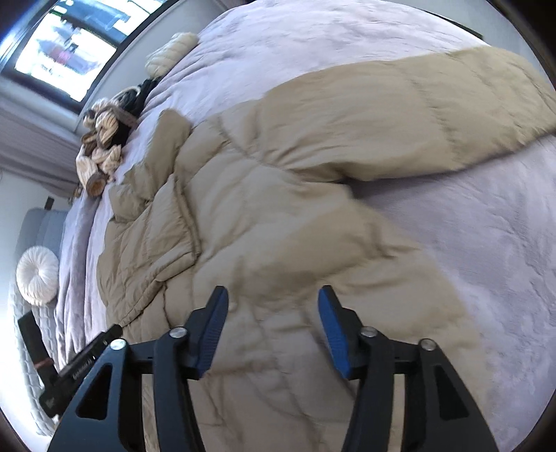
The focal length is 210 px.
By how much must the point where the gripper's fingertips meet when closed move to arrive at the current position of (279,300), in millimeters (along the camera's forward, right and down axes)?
(30, 4, 12)

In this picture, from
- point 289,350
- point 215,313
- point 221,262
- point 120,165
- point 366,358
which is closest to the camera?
point 366,358

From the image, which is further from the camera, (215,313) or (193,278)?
(193,278)

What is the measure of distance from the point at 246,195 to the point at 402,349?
17.3 cm

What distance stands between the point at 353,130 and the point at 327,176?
0.151ft

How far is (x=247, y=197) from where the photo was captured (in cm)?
19.6

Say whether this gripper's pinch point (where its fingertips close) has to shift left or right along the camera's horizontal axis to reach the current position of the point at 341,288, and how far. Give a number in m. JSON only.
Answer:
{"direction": "right", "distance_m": 0.047}

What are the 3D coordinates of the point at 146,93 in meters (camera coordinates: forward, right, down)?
(0.635, -0.535, -0.611)

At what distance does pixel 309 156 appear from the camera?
166 millimetres

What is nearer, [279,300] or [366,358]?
[366,358]

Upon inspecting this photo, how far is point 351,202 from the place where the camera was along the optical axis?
6.08 inches

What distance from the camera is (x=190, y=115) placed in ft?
1.218

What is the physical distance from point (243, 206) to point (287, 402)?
0.564ft

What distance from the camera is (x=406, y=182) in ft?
0.493

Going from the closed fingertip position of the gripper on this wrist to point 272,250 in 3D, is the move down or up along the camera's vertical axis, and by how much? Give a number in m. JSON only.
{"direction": "up", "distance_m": 0.026}

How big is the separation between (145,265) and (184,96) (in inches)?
17.31

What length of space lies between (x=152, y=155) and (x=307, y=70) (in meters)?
0.267

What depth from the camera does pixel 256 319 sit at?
0.543 feet

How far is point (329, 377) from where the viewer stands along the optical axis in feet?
0.392

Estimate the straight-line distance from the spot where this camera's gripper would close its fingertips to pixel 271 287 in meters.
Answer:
0.034

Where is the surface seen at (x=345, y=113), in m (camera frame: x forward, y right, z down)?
(0.158, 0.064, -0.109)

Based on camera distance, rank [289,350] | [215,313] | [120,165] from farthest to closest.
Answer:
[120,165], [289,350], [215,313]

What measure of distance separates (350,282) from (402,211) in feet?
0.241

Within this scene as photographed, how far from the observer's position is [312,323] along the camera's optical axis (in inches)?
5.64

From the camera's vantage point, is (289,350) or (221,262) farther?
(221,262)

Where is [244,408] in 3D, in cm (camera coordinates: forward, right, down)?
(13.7, -2.4, 14.5)

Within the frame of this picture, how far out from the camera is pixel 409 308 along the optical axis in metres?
0.113
